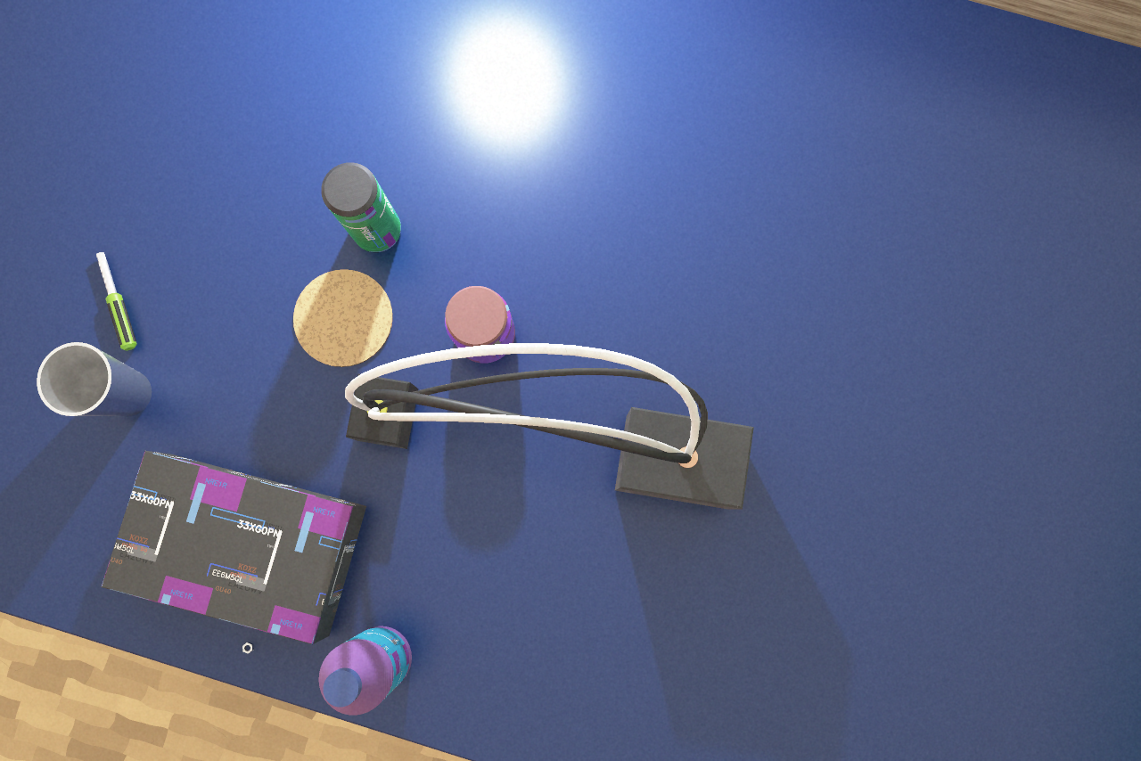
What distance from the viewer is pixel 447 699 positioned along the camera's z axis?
0.960 meters

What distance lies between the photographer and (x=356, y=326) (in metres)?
1.007

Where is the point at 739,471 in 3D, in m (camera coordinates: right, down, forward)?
(0.159, 0.086, 0.897)

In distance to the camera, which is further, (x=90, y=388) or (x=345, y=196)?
(x=90, y=388)

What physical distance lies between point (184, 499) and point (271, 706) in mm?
823

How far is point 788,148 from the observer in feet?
3.402

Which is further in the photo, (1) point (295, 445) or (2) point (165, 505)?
(1) point (295, 445)

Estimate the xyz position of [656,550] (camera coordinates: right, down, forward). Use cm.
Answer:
(8.8, 17.5, 97.9)

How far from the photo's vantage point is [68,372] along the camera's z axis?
0.931 meters

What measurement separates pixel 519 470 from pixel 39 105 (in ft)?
2.177

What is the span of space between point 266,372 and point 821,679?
655 millimetres

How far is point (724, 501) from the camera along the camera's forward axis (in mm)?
893

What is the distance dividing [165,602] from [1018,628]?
0.845 metres

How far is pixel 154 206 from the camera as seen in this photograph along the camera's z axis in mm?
1030

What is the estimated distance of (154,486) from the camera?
3.035ft

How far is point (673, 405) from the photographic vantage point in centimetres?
99.9

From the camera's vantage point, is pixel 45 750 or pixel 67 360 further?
pixel 45 750
